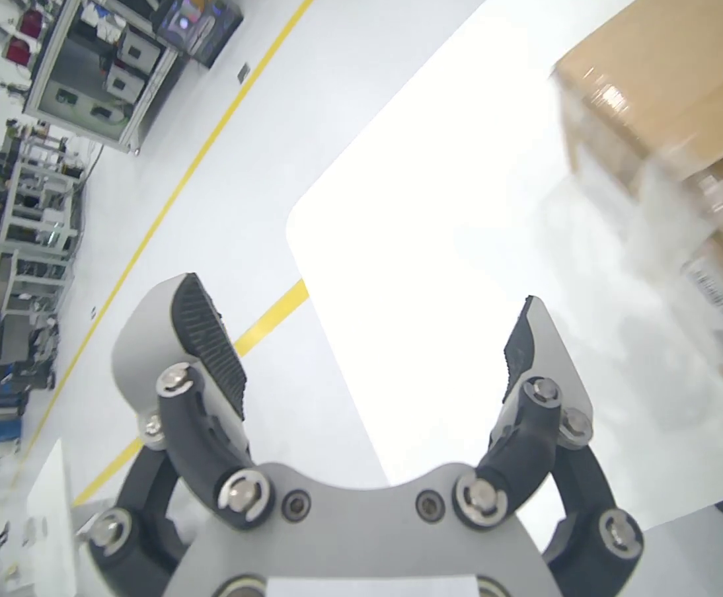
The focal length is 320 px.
Need the farther of the spot at 680,256 and the box at 702,149 from the camera.
spot at 680,256
Camera distance of the spot at 450,270 (mm)? Just the number.
381
Guess how far the spot at 656,165 is from the lens. Report lengths in mm. Just the number.
151
